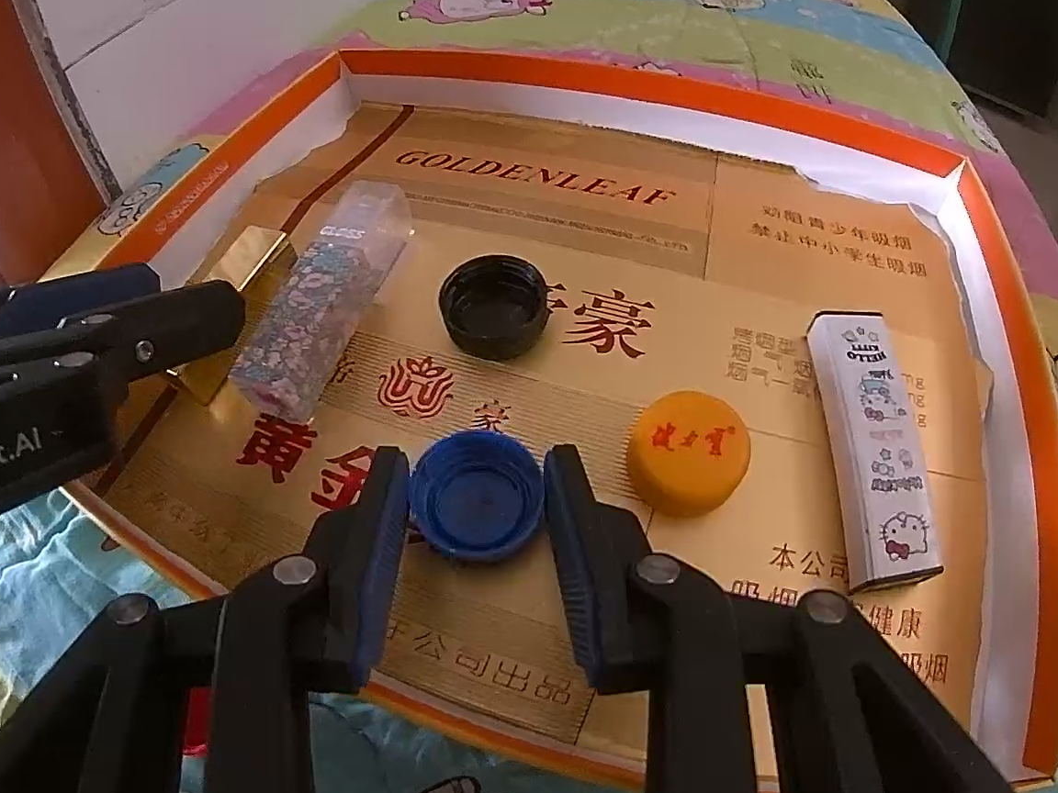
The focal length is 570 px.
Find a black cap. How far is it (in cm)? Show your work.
Location: (496, 309)
Edge pixels: (494, 254), (494, 361)
Size in the image = 361 - 254 = 107 px
Actual size ~ 3.2 cm
Depth = focal length * actual size / size in the image = 570 * 3.2 / 107 = 17.0 cm
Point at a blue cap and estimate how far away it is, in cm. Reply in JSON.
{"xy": [478, 506], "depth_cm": 12.5}
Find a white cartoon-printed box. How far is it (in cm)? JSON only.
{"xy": [873, 456], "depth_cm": 11.3}
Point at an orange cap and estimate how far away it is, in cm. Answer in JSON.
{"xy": [687, 453], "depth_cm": 12.1}
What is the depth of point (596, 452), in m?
0.137
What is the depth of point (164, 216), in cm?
18.6
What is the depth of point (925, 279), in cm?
16.1
